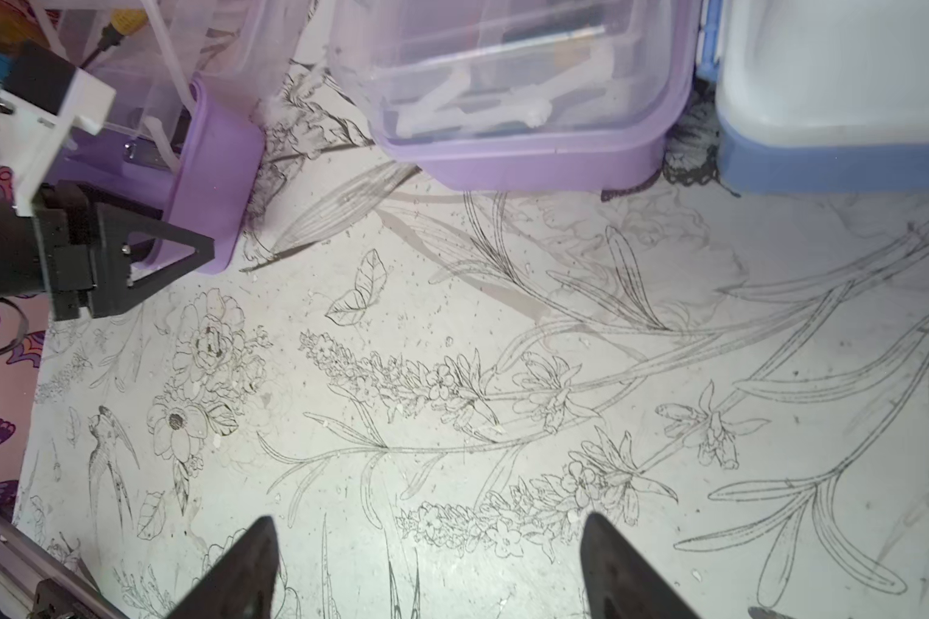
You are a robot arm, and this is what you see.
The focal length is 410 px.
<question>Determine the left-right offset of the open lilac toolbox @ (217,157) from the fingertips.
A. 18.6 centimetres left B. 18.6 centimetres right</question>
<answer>A.</answer>
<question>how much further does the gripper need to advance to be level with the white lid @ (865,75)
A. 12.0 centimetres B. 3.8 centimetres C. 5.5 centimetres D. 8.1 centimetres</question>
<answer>D.</answer>
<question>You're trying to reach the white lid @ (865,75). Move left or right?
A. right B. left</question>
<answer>A.</answer>
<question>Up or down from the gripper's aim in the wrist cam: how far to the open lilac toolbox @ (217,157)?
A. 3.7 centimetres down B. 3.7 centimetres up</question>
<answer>B.</answer>
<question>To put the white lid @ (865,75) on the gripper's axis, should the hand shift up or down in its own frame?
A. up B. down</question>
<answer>A.</answer>
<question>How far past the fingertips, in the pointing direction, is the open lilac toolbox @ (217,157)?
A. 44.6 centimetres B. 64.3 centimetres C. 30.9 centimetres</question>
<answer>C.</answer>
